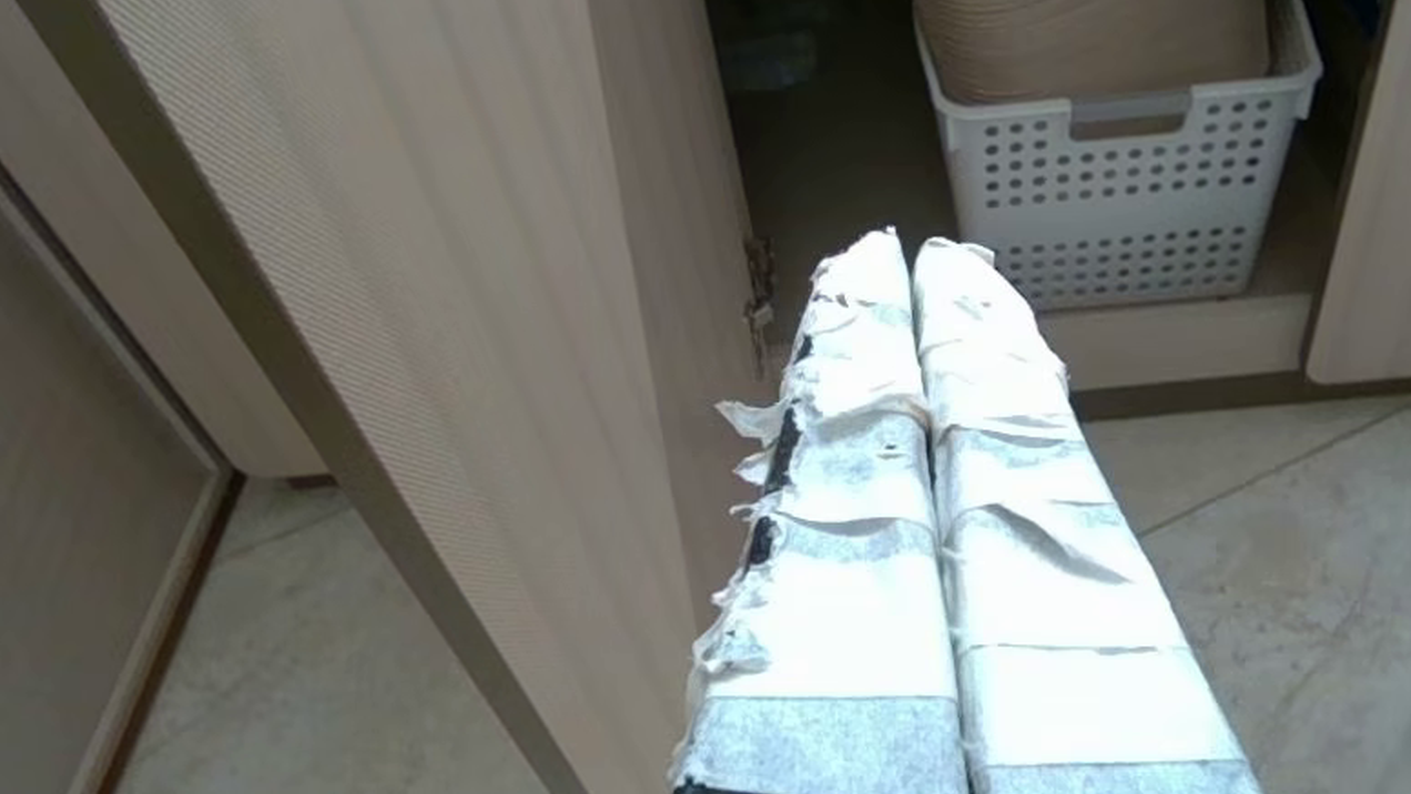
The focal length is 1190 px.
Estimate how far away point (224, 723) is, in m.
0.837
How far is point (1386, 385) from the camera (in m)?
0.909
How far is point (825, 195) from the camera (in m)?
1.036
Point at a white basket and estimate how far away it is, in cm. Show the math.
Pixel: (1111, 186)
Endpoints: (957, 205), (1310, 102)
Size in pixels = sqrt((1310 - 957)**2 + (205 - 102)**2) = 368 px
Real size ~ 24.2 cm
Distance = focal length * real size / size in pixels = 1190 * 24.2 / 368 = 78.3 cm
